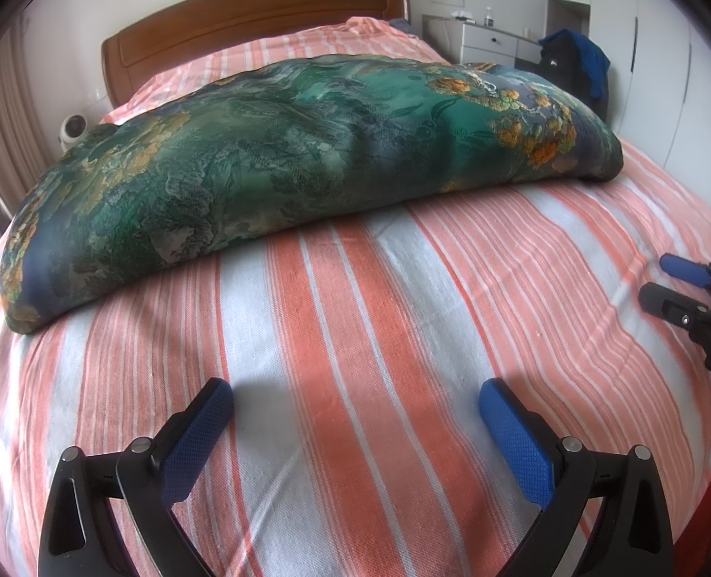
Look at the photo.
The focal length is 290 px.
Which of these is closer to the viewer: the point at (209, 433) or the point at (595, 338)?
point at (209, 433)
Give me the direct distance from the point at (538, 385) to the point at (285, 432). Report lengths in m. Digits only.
0.106
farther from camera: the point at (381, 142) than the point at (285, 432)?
Yes
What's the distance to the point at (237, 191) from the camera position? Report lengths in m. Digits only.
0.131
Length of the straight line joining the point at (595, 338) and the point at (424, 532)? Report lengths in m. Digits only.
0.120
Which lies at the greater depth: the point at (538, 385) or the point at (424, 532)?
point at (538, 385)
